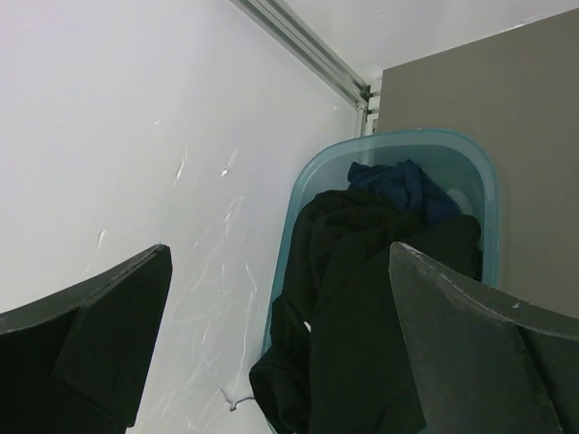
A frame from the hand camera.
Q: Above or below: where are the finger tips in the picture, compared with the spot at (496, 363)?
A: above
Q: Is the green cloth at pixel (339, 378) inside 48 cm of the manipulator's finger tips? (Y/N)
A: Y
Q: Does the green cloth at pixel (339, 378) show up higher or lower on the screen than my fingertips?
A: lower
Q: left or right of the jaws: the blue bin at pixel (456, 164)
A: right
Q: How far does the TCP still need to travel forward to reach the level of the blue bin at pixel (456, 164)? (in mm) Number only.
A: 207
